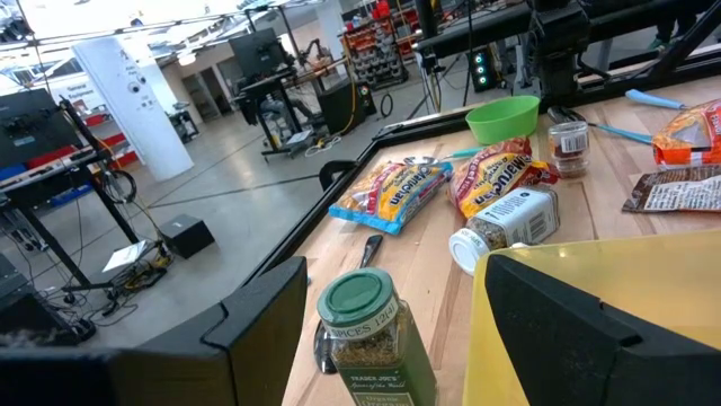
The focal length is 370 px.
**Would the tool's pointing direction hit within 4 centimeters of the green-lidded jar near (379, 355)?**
no

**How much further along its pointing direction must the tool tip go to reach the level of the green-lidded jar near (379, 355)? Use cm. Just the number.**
6.5

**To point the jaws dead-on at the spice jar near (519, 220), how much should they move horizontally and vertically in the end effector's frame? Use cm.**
12.9 to the right, 6.8 down

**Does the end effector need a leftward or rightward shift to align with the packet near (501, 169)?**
right

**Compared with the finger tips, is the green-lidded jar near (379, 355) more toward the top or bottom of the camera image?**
bottom

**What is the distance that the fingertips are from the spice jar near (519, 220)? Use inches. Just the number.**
9.9

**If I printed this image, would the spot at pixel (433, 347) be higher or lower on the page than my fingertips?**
lower

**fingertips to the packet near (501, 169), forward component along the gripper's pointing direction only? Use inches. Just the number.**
11.1

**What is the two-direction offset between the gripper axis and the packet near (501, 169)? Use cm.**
13.6 to the right, 4.0 down

